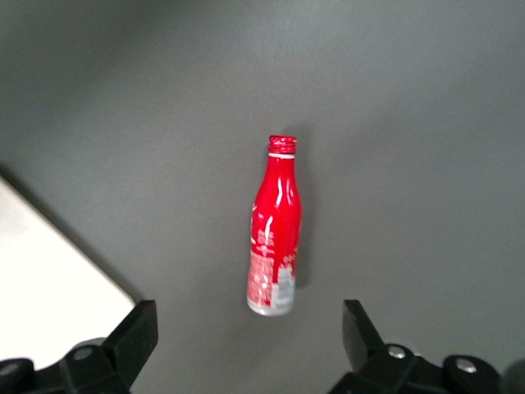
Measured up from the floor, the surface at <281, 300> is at 5cm.
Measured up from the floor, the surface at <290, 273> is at 5cm.
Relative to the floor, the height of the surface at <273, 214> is 5cm.
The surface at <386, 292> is 0cm above the floor.
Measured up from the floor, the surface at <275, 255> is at 5cm.
